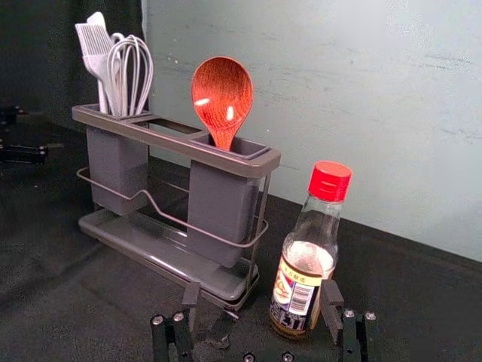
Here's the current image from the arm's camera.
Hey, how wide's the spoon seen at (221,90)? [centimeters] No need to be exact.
I'd say 6 cm.
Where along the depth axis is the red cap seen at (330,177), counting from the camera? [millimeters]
Around 215 mm.
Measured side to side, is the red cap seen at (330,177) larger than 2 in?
No
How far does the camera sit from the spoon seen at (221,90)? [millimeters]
Roughly 288 mm from the viewpoint.
